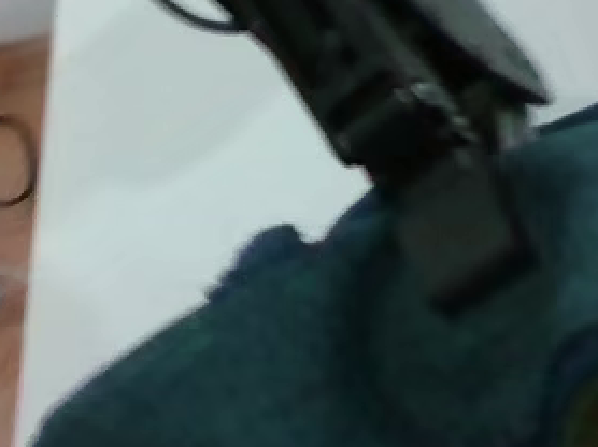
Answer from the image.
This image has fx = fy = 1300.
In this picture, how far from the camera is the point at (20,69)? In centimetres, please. 174.8cm from the camera.
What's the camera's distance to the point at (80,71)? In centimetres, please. Somewhere near 62.6cm.
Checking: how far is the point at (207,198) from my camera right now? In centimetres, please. I'd say 55.1cm.
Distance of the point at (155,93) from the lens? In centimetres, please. Somewhere near 60.2cm.
